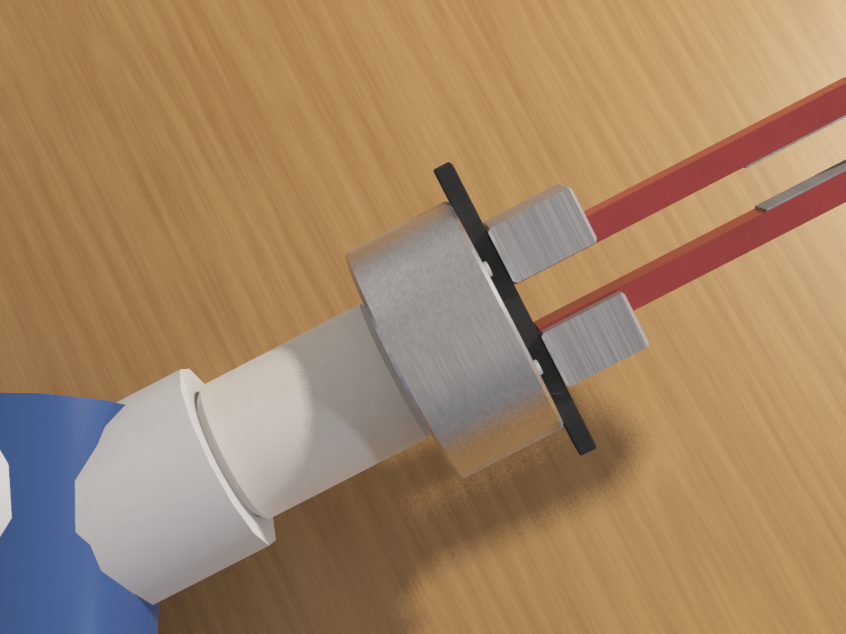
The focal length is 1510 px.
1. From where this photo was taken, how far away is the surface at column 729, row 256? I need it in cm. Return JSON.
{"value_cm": 46.6}
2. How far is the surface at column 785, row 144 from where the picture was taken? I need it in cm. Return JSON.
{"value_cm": 46.2}
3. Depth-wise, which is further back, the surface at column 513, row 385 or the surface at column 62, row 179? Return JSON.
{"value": "surface at column 62, row 179"}
